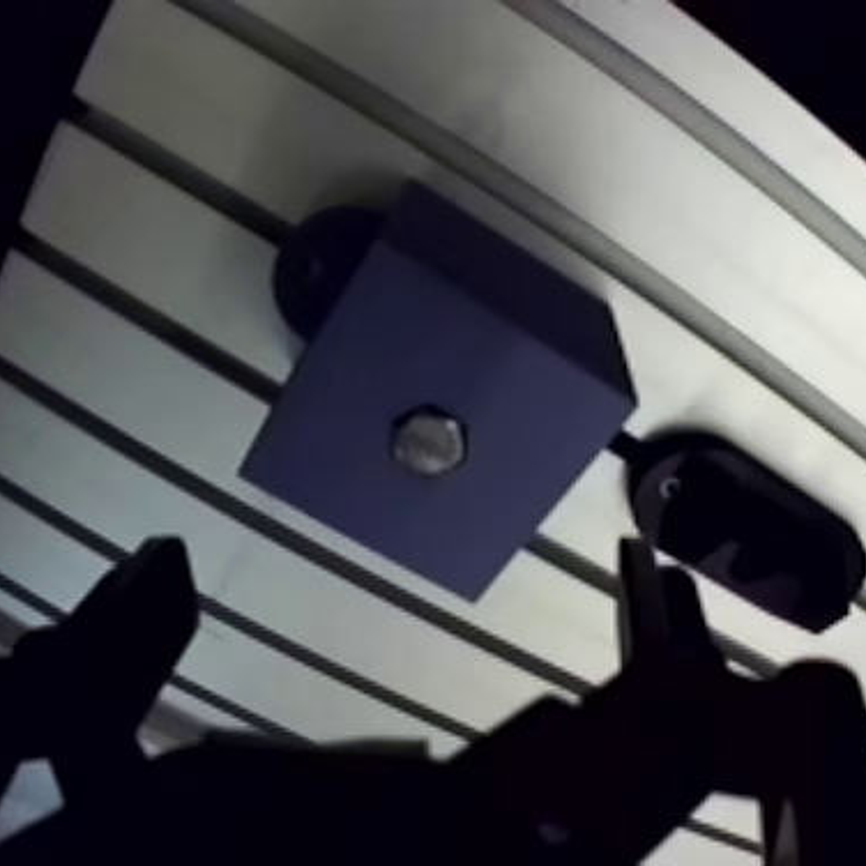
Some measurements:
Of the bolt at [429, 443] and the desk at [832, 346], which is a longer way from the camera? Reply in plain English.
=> Of the bolt at [429, 443] and the desk at [832, 346], the more remote from the camera is the desk.
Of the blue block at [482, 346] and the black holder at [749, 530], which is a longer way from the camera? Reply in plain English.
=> Of the blue block at [482, 346] and the black holder at [749, 530], the more remote from the camera is the black holder.
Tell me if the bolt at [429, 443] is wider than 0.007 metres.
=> yes
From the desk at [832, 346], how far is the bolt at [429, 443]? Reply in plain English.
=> The distance of the desk at [832, 346] from the bolt at [429, 443] is about 145 millimetres.
